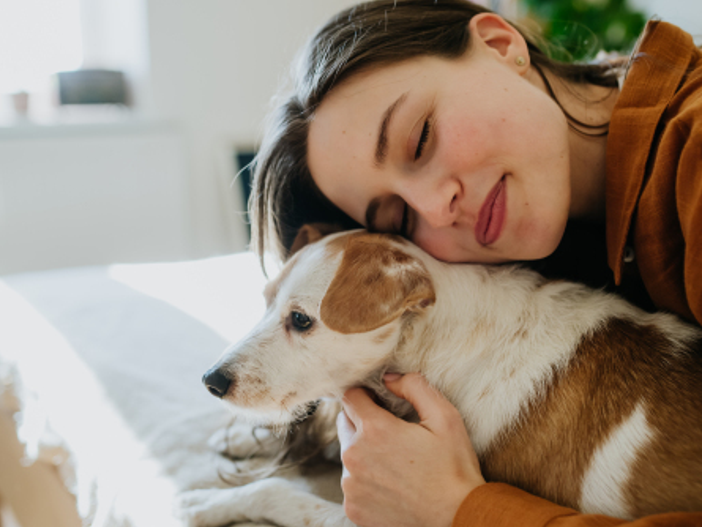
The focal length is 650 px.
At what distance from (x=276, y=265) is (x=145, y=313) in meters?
0.50

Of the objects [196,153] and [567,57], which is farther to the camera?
[196,153]

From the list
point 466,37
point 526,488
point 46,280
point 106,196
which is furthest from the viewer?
point 106,196

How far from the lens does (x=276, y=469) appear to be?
1.12m

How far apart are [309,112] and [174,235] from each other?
313 centimetres

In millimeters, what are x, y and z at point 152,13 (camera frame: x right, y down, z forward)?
(-1182, -1488, 3861)

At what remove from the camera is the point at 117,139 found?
377 centimetres

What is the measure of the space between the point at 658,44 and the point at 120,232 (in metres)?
3.41

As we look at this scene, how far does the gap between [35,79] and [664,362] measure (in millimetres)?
4142

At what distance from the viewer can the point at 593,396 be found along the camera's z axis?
868mm

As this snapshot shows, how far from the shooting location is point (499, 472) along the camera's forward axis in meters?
0.89

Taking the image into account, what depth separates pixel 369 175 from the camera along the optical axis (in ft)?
3.38

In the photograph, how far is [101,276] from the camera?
2066 mm

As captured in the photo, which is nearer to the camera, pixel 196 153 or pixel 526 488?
pixel 526 488

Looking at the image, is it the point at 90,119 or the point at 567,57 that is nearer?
the point at 567,57

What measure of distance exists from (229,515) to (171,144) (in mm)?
3304

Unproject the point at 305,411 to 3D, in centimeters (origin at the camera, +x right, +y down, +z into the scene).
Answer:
(-8, 25, 109)

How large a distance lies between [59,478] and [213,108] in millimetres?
3234

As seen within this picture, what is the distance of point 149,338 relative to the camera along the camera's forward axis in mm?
1531

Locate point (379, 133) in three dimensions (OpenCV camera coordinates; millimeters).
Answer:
(44, -201, 1002)

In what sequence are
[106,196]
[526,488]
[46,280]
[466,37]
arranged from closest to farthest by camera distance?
[526,488] → [466,37] → [46,280] → [106,196]

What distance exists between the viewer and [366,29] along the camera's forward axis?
112cm

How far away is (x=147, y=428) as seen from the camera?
1.17 metres
